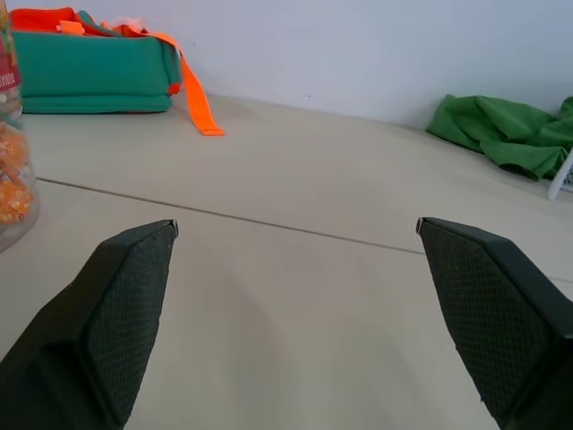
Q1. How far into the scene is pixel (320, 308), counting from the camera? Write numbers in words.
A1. Seventeen centimetres

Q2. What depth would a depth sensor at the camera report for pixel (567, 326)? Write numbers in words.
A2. Six centimetres

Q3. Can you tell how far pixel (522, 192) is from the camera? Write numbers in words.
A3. Forty centimetres

